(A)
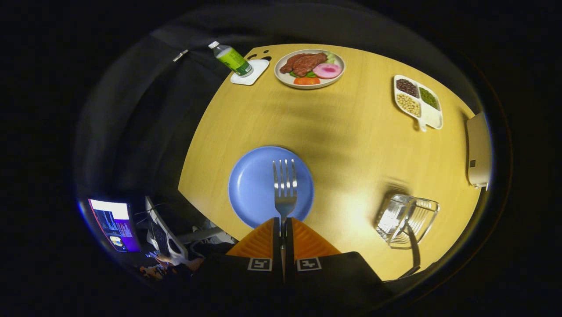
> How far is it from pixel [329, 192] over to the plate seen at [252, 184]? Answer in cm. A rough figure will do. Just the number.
17
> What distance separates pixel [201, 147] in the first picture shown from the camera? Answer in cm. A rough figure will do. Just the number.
43
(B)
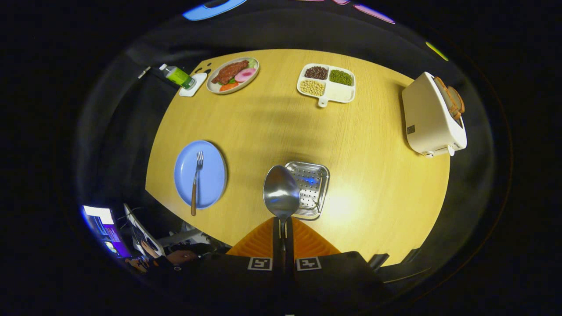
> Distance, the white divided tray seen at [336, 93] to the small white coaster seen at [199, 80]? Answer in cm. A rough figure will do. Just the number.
58
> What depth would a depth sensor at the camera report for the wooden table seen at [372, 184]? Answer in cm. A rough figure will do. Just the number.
28
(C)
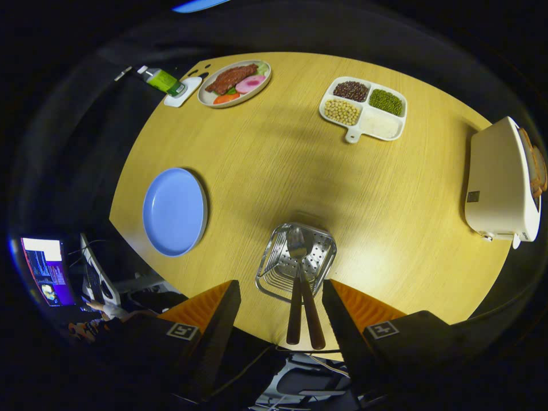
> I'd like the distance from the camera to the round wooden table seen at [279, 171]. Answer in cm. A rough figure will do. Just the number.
32
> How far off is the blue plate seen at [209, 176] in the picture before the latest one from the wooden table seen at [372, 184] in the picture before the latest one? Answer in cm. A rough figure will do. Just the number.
42
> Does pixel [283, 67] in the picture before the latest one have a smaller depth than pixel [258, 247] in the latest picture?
No.
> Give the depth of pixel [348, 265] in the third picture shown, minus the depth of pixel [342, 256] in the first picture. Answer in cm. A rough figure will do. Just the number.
20
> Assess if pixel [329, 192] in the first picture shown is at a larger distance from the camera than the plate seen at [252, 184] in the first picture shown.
No.
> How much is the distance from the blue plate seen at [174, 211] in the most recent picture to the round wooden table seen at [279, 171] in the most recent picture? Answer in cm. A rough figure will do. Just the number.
25
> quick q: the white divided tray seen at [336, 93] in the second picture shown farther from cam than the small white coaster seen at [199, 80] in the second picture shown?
No.
